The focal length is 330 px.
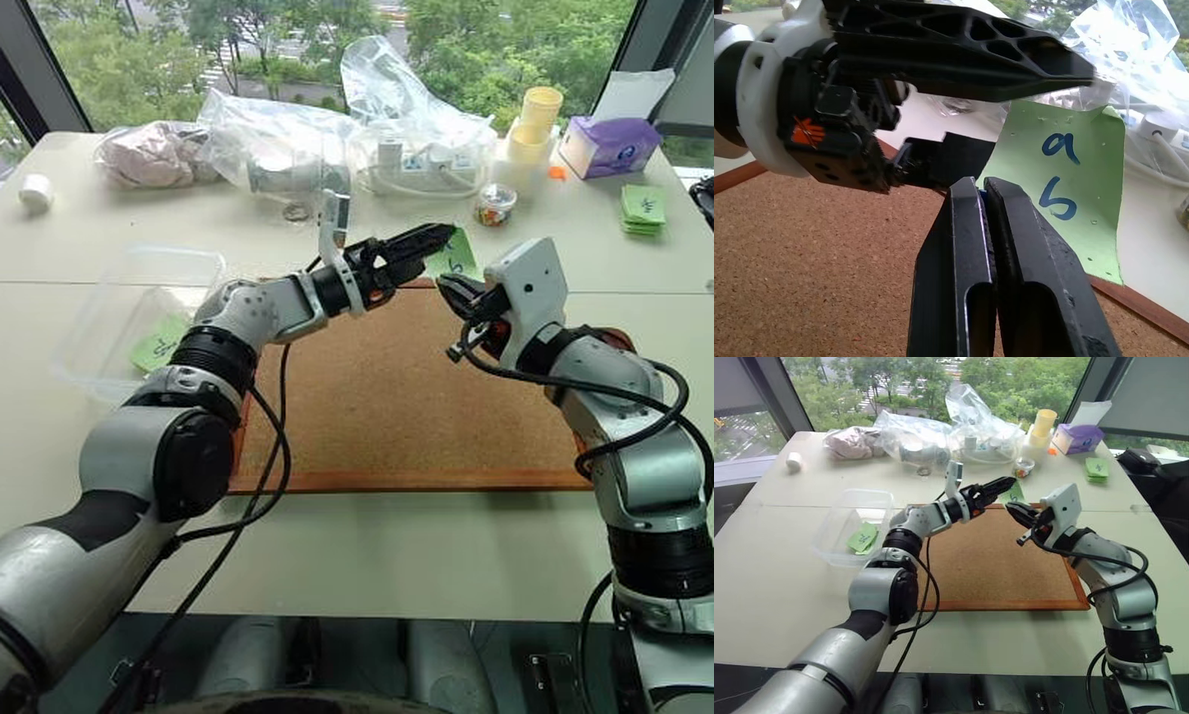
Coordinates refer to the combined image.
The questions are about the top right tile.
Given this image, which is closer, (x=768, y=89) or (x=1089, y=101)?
(x=768, y=89)

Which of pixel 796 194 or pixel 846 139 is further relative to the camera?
pixel 796 194

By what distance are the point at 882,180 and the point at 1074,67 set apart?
88mm

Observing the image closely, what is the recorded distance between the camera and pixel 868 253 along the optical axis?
0.228 meters

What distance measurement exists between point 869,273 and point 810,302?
0.133ft

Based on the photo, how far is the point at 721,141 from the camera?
0.133 m

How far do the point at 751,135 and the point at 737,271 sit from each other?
0.128m

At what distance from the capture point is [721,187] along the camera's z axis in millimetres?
250

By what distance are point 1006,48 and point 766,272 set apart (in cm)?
19.8

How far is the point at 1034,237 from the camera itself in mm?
66

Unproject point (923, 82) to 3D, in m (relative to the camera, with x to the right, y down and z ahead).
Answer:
(-0.009, -0.032, 0.106)

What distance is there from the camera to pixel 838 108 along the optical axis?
0.109m

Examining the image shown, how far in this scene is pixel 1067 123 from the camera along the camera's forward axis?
135 millimetres

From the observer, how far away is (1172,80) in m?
0.423

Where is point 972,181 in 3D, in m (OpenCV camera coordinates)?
(0.006, 0.001, 0.088)

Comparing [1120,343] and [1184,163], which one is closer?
[1120,343]

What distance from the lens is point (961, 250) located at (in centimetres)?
6.3

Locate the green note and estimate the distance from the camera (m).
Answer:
[1070, 200], 0.115 m
